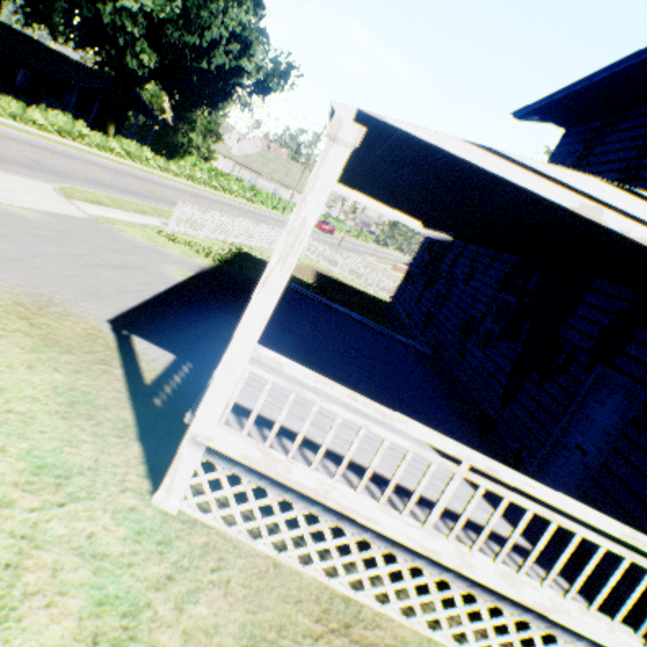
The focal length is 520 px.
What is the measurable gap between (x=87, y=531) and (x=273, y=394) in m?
3.12

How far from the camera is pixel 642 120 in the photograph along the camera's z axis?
35.1ft

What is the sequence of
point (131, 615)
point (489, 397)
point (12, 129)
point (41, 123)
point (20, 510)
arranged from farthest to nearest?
point (41, 123) → point (12, 129) → point (489, 397) → point (20, 510) → point (131, 615)

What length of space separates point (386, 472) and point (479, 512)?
4.44 feet

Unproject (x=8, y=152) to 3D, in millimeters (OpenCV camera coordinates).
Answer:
(-12472, -6781, 19022)

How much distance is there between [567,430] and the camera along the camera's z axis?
8635 millimetres

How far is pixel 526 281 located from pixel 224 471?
903cm

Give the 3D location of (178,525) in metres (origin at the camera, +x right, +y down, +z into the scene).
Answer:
(-1.51, 2.07, 5.38)

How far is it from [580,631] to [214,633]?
364cm

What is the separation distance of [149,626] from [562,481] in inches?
247

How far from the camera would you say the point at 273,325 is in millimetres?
10574

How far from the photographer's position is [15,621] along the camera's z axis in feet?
11.9

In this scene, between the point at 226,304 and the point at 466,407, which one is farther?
the point at 226,304

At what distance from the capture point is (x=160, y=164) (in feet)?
135

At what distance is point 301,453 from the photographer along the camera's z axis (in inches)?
239

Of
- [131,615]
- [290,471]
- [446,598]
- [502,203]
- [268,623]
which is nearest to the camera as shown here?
[131,615]

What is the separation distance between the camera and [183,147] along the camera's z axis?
6360 cm

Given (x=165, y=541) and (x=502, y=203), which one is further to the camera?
(x=502, y=203)

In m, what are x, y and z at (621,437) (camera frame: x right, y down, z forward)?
(3.81, 1.44, 7.42)

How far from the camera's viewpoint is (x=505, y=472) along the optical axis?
18.0 feet

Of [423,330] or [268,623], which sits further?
[423,330]

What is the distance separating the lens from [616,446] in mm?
7416

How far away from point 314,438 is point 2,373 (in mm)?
3963
